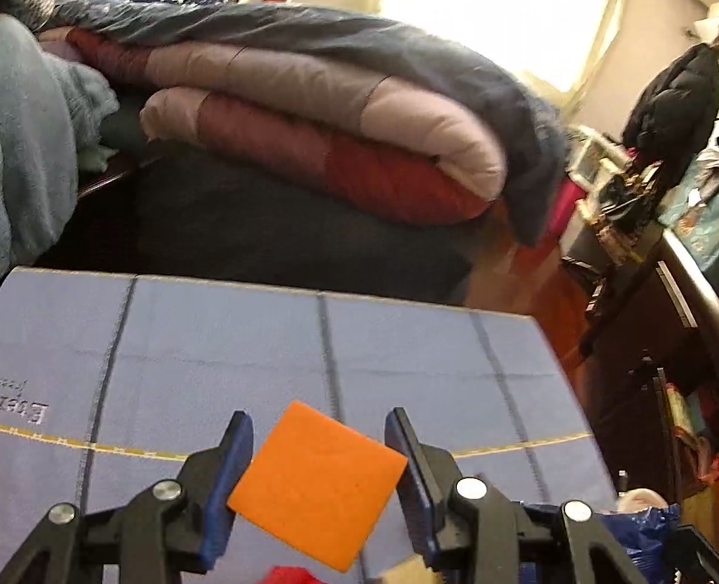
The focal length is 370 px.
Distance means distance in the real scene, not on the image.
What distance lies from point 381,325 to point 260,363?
0.380 ft

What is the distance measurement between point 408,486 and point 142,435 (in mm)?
184

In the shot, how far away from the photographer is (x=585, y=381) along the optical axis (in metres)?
1.177

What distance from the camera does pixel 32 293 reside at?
22.6 centimetres

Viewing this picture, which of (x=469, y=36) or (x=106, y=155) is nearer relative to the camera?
(x=106, y=155)

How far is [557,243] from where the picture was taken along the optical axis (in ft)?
6.936

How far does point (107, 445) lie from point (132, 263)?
0.575 metres

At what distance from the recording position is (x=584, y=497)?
24.9cm

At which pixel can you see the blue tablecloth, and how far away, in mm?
(200, 359), 243 mm

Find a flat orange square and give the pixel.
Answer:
(317,482)

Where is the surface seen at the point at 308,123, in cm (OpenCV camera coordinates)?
(-6.1, -22.2, 44.4)

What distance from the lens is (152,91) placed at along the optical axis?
0.499 m

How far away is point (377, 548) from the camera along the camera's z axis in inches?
7.22

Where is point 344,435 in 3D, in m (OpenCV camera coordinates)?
(-0.004, 0.037, 0.090)

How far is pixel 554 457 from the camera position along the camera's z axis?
0.276 meters

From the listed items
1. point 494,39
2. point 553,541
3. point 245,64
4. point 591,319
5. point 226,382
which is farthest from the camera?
point 494,39

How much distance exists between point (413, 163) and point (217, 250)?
1.110 feet

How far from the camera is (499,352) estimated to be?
0.352m

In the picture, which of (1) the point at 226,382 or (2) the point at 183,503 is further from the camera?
(1) the point at 226,382
